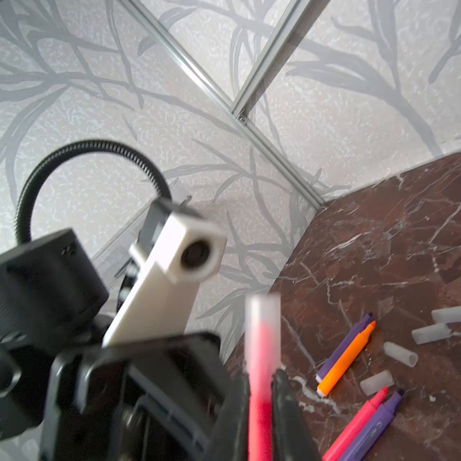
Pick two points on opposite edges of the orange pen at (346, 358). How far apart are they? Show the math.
True span ≈ 12.4 cm
Opposite edges: (319, 395), (375, 321)
Span in the image = √((375 - 319)² + (395 - 321)²) = 93 px
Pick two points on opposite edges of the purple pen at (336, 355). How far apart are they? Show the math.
True span ≈ 12.3 cm
Opposite edges: (316, 379), (372, 313)
Span in the image = √((372 - 316)² + (379 - 313)²) = 87 px
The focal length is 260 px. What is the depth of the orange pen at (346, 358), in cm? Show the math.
Depth = focal length × true span / span in the image = 260 × 12.4 / 93 = 34.7 cm
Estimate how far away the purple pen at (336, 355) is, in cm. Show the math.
Depth = focal length × true span / span in the image = 260 × 12.3 / 87 = 36.8 cm
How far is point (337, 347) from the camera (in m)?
0.407
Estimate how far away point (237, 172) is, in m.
0.814
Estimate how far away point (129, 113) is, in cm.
70.8
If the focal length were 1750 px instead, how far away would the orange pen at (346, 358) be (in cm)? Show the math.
Depth = focal length × true span / span in the image = 1750 × 12.4 / 93 = 233.3 cm
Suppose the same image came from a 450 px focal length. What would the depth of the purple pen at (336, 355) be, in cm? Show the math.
Depth = focal length × true span / span in the image = 450 × 12.3 / 87 = 63.6 cm
